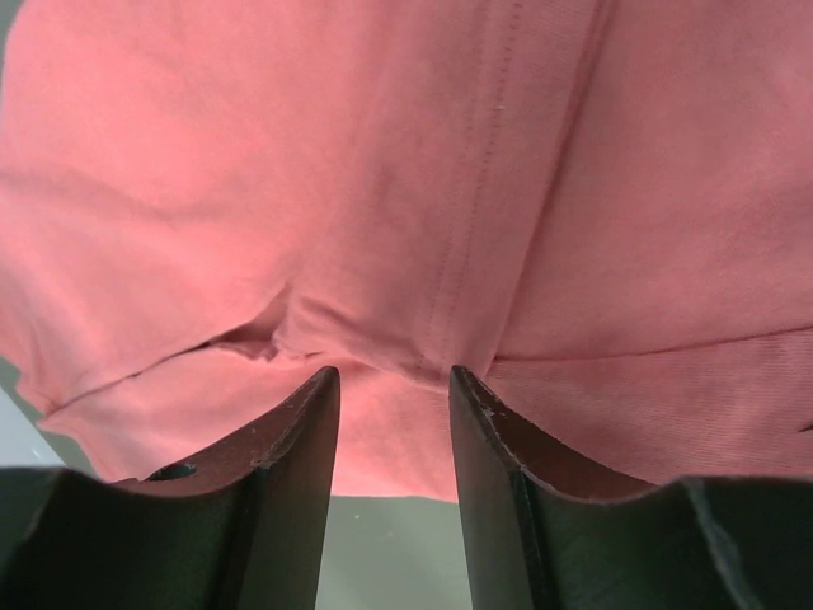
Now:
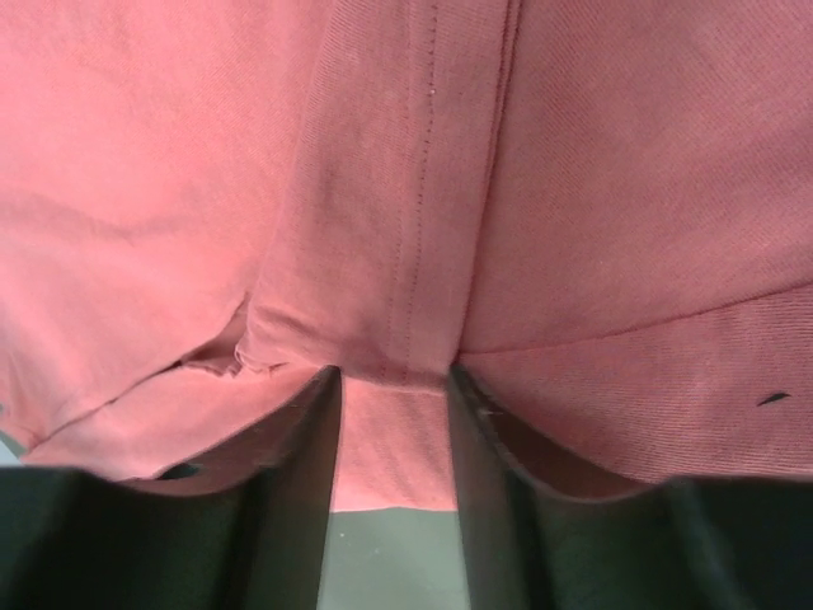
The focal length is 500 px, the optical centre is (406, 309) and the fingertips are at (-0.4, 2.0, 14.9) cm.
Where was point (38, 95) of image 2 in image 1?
[87, 75]
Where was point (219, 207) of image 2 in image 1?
[266, 198]
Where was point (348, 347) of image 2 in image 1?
[387, 344]
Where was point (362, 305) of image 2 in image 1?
[405, 304]
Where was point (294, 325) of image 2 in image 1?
[335, 318]
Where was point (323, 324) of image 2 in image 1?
[365, 319]
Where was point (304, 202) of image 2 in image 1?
[358, 201]
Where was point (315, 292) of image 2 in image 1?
[360, 288]
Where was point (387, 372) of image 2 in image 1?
[422, 371]
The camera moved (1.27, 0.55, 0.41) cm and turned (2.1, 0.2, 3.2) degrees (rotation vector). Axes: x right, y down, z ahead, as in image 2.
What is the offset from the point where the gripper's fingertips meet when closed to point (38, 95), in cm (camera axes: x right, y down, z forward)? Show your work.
In image 1: (87, 75)
Lens distortion: small
With the camera's turn undone = (87, 75) rotated by (-2.1, -0.2, -3.2) degrees = (78, 114)
Shift in x = 78 - 38 = 40 px
Pixels from centre = 78 - 406 = -328 px
Depth = (focal length * move right - pixels from centre * move ahead) / shift = (500 * 1.27 - (-328) * 0.41) / 40 = (635 - (-134.48)) / 40 = 769.48 / 40 = 19.2 cm
Right of the camera ≈ -14.3 cm
Down from the camera ≈ -8.3 cm
Offset = (right, down, depth) - fingertips = (-14.3, -8.3, 19.2) - (-0.4, 2.0, 14.9) = (-13.9, -10.3, 4.3) cm
Between the fingers? no
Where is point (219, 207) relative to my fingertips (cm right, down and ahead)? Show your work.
In image 1: (266, 198)
Lens distortion: small
With the camera's turn undone = (266, 198) rotated by (-2.1, -0.2, -3.2) degrees = (260, 225)
Shift in x = 260 - 219 = 41 px
Pixels from centre = 260 - 406 = -146 px
Depth = (focal length * move right - pixels from centre * move ahead) / shift = (500 * 1.27 - (-146) * 0.41) / 41 = (635 - (-59.86)) / 41 = 694.86 / 41 = 16.9 cm
Right of the camera = (x - centre x) * depth / focal length = (219 - 406) * 16.9 / 500 = -6.3 cm
Down from the camera = (y - centre y) * depth / focal length = (207 - 309) * 16.9 / 500 = -3.4 cm
Offset = (right, down, depth) - fingertips = (-6.3, -3.4, 16.9) - (-0.4, 2.0, 14.9) = (-5.9, -5.4, 2.0) cm
Between the fingers? no
